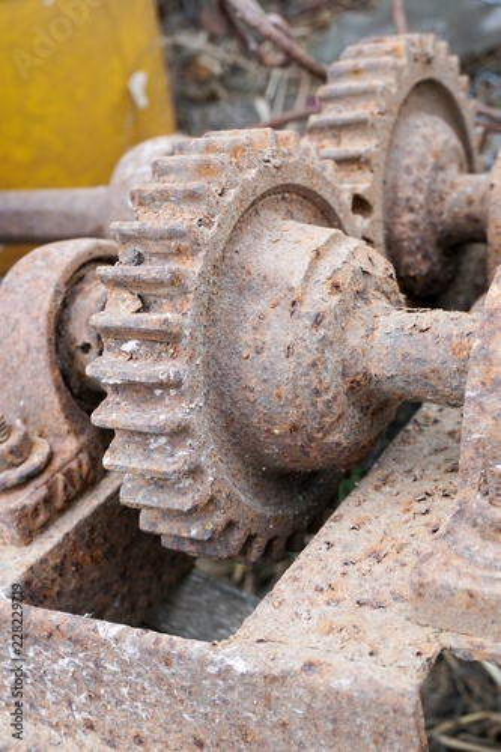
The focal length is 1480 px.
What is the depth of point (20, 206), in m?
1.156
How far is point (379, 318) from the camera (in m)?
0.767
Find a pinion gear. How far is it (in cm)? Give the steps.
Location: (382, 137)
Endpoints: (388, 38), (406, 291)
Span in the image = √((406 - 388)² + (291 - 38)²) = 254 px
Actual span ≈ 16.5 cm
Depth = focal length · actual span / span in the image = 1480 · 16.5 / 254 = 96.1 cm
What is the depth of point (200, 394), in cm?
72.7
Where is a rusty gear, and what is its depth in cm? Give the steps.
Location: (184, 337)
Endpoints: (190, 551), (211, 136)
Span in the image = √((211 - 190)² + (551 - 136)²) = 416 px
Actual span ≈ 20.6 cm
Depth = focal length · actual span / span in the image = 1480 · 20.6 / 416 = 73.3 cm
